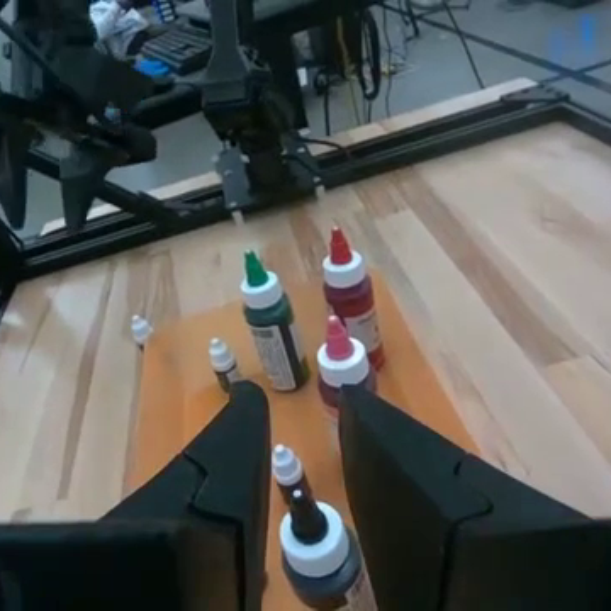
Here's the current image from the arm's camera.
Question: Any idea how wide the small bottle at [270, 314] is, in inches? Answer in a sentence.
Answer: The span of the small bottle at [270, 314] from edge to edge is 1.3 inches.

Question: What's the depth of the white cap at [314, 559] in this frame, in inches? Answer in a sentence.
Answer: The camera is separated from the white cap at [314, 559] by 8.7 inches.

Question: If I drew a straight line from the white cap at [314, 559] to the red-topped bottle at [348, 291], how long would it be, in inches? Answer in a sentence.
Answer: From the white cap at [314, 559] to the red-topped bottle at [348, 291] it is 7.9 inches.

Question: Tell me the distance from the camera to the small bottle at [270, 314]. I need it in inches. Answer in a sentence.
Answer: The distance between the camera and the small bottle at [270, 314] comes out to 15.3 inches.

